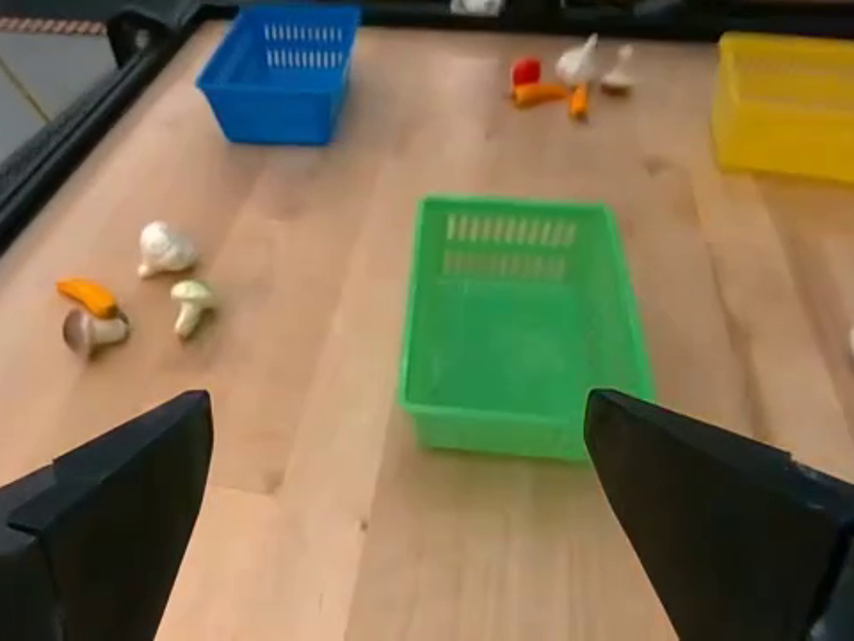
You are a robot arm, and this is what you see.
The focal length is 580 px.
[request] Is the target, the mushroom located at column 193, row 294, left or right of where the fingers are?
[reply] Left
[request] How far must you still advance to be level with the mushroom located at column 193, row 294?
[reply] 0.239 metres
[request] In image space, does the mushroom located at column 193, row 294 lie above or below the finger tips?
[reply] Above
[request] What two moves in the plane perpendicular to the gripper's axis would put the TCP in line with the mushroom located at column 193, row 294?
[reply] Left: 0.104 metres, down: 0.046 metres
